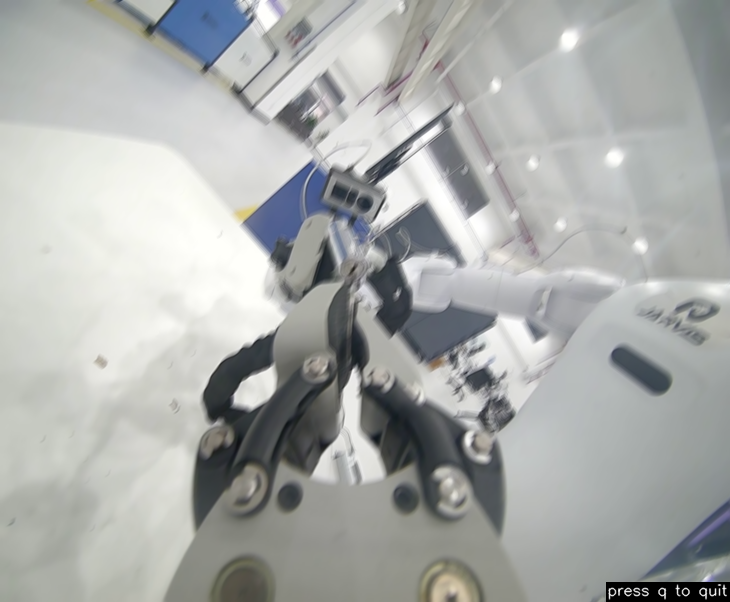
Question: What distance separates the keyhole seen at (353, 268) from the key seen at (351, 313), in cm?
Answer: I get 3.7 centimeters.

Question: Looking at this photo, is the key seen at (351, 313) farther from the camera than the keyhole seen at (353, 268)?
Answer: Nope.

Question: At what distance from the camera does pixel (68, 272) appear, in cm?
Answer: It's roughly 26.7 centimeters from the lens.

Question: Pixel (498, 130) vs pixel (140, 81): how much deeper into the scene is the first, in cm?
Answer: Pixel (498, 130) is 332.8 centimeters farther back.

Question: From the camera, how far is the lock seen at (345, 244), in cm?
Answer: Close to 16.0 centimeters.

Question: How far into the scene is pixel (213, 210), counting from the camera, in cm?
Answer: Roughly 61.8 centimeters from the viewpoint.

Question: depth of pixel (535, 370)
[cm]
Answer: Close to 547.2 centimeters.

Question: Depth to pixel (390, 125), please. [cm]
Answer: Approximately 631.0 centimeters.

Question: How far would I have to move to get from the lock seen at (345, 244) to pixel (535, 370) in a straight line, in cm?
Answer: Roughly 669.3 centimeters.

